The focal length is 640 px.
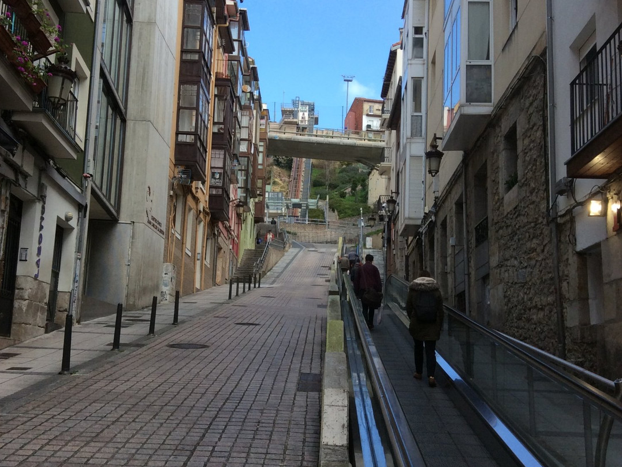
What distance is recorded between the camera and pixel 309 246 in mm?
63500

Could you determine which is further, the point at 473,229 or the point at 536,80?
the point at 473,229

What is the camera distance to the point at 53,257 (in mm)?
14130

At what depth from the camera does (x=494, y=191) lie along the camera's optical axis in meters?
13.3

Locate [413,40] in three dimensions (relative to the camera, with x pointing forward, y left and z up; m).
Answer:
(26.46, -4.25, 7.96)

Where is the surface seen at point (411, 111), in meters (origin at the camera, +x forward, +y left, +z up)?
(25.80, -4.05, 4.92)

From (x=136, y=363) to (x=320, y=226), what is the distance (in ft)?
209

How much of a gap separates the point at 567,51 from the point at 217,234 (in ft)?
85.4

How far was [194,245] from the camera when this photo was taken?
28.0 metres

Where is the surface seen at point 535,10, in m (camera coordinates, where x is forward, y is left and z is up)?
(10.95, -3.83, 3.82)

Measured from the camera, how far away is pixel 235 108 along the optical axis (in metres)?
36.2

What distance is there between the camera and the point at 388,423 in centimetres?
455

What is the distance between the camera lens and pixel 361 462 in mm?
5168

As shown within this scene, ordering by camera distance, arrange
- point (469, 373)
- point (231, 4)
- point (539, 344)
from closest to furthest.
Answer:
point (469, 373)
point (539, 344)
point (231, 4)

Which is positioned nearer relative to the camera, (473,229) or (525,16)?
(525,16)

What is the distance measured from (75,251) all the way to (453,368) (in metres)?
9.22

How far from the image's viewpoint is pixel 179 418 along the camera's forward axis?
660 centimetres

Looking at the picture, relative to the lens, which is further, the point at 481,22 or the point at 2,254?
the point at 481,22

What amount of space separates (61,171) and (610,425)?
11.8 metres

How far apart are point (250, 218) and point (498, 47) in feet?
141

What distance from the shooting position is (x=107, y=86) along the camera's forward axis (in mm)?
16591

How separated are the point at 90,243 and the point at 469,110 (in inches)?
431

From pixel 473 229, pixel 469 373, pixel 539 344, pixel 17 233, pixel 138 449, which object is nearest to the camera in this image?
pixel 138 449
